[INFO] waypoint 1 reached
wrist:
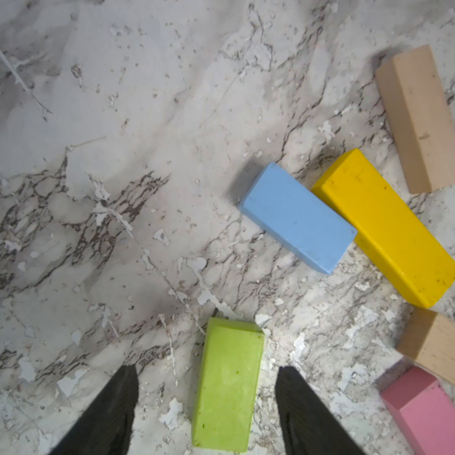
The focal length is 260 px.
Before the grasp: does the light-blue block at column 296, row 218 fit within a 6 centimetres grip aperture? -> Yes.
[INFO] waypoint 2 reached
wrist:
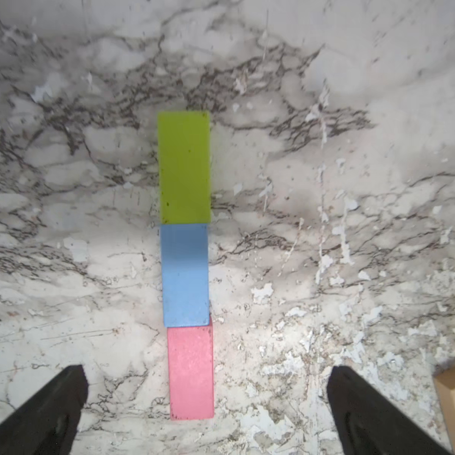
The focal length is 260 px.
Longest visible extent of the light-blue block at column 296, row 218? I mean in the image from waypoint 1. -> 6.2 centimetres.
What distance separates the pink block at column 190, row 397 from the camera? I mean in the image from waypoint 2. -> 15.8 centimetres.
